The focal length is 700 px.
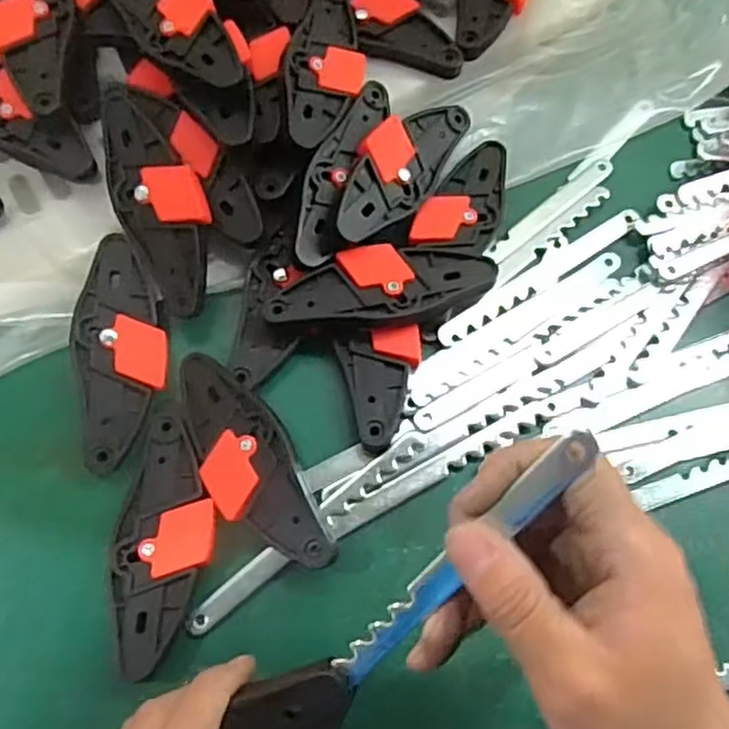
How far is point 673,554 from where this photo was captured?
8.69 inches

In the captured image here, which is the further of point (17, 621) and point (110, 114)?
point (110, 114)

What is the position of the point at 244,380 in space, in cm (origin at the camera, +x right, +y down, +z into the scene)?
(-6.4, 0.9, 37.6)

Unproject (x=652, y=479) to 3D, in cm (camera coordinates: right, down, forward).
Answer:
(15.3, 6.1, 36.6)

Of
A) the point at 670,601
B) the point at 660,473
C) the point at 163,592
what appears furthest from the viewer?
the point at 660,473

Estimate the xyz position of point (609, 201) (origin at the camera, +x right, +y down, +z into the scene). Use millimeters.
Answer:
(149, -99, 424)

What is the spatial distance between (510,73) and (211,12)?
0.188m

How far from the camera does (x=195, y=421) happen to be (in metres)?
0.363

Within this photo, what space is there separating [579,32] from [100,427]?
1.271 ft

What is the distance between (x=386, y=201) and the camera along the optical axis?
39.6 cm

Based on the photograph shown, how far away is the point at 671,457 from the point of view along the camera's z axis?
0.371m

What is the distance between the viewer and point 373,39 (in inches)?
17.02

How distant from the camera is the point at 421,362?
0.387 metres

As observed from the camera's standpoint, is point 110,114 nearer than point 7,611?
No

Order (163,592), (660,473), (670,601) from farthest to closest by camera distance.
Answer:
(660,473), (163,592), (670,601)

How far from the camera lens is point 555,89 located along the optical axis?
1.499ft

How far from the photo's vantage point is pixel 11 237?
1.295 ft

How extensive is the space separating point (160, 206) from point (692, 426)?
0.313m

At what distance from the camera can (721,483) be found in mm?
367

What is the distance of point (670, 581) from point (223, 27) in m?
0.352

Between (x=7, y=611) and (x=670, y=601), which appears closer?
(x=670, y=601)

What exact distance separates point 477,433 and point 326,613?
12.0 centimetres

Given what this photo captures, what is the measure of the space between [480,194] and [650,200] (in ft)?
0.343
